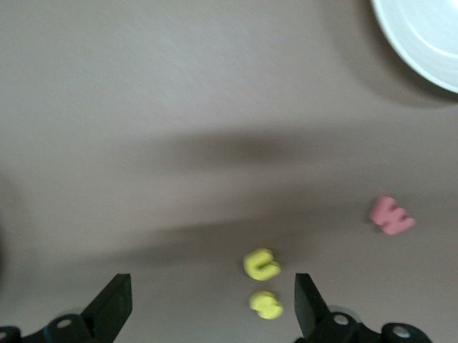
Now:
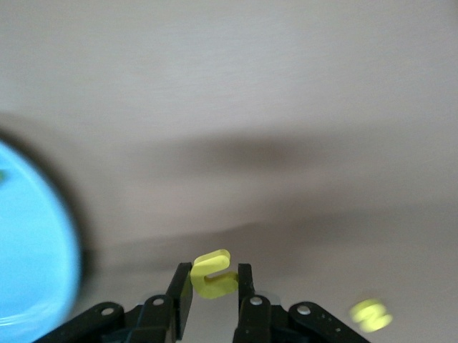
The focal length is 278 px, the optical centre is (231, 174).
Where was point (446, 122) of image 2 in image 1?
[322, 131]
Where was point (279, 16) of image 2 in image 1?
[166, 33]
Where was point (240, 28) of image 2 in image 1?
[130, 43]
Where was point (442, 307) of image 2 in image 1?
[330, 296]
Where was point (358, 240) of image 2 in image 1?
[251, 237]
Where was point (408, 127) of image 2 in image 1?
[289, 135]
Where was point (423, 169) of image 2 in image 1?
[305, 173]
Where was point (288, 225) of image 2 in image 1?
[186, 224]
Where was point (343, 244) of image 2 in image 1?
[239, 241]
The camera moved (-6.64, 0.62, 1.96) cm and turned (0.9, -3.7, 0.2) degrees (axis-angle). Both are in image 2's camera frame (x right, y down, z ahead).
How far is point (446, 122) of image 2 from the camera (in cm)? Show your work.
In image 1: (322, 131)
Lens distortion: small
With the camera's turn undone = (322, 131) rotated by (-0.9, 3.7, -0.2) degrees = (342, 134)
Parallax in x = 342 - 446 = -104 px
Pixels from centre = 342 - 231 = 111 px
Depth = (focal length * move right - pixels from centre * move ahead) / parallax = (278 * (-6.64) - 111 * 1.96) / (-104) = (-1845.92 - 217.56) / (-104) = -2063.48 / (-104) = 19.8 cm
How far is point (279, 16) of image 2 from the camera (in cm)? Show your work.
In image 1: (166, 33)
Lens distortion: small
With the camera's turn undone = (166, 33) rotated by (-0.9, 3.7, -0.2) degrees = (185, 40)
Parallax in x = 185 - 279 = -94 px
Pixels from centre = 185 - 231 = -46 px
Depth = (focal length * move right - pixels from centre * move ahead) / parallax = (278 * (-6.64) - (-46) * 1.96) / (-94) = (-1845.92 - (-90.16)) / (-94) = -1755.76 / (-94) = 18.7 cm
